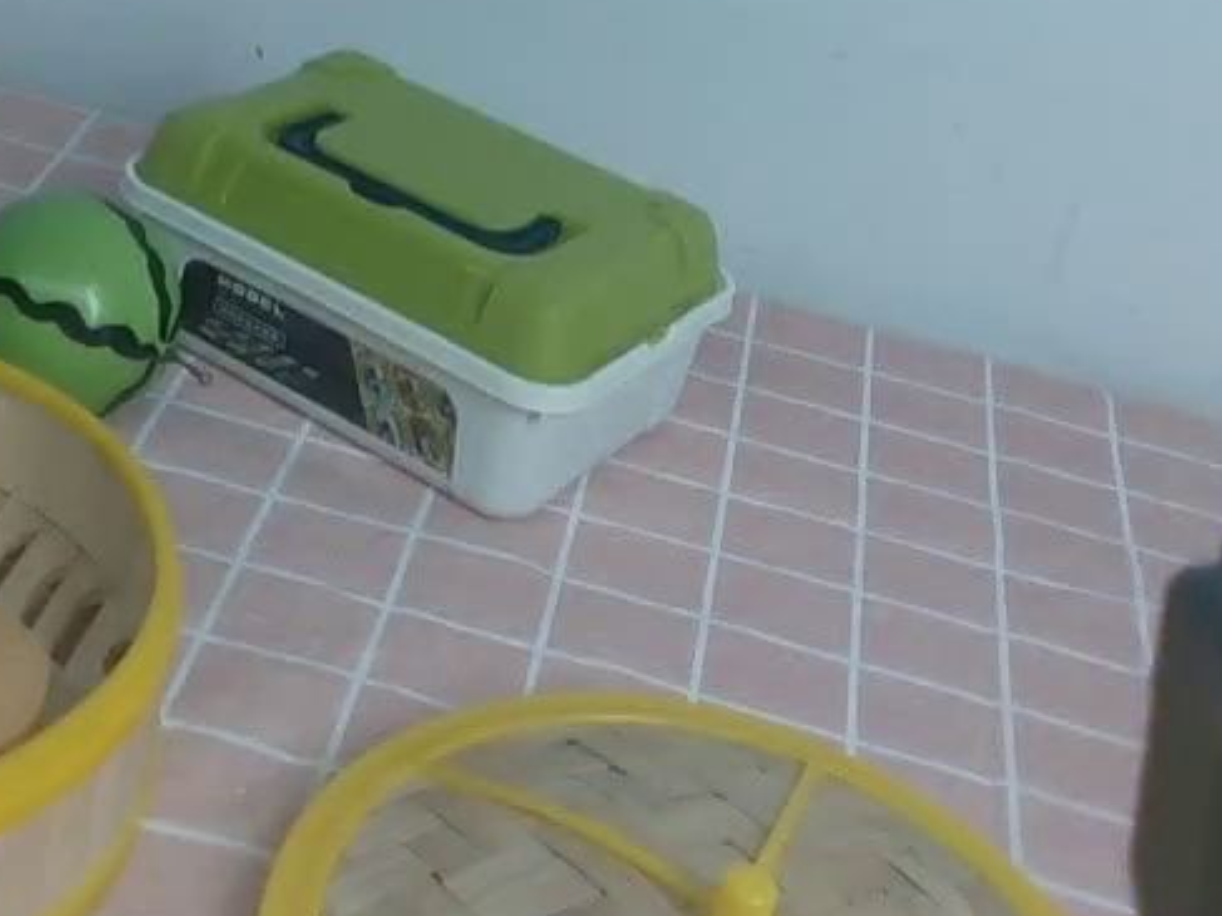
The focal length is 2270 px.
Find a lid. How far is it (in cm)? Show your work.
Location: (538, 259)
Opposite edges: (194, 103), (676, 323)
Size in the image = sqrt((676 - 194)**2 + (323 - 103)**2) = 530 px
Physical size ~ 18.3 cm
Distance = focal length * physical size / size in the image = 2270 * 18.3 / 530 = 78.4 cm
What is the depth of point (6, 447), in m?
0.666
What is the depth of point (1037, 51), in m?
0.869
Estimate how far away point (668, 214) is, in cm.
77.7
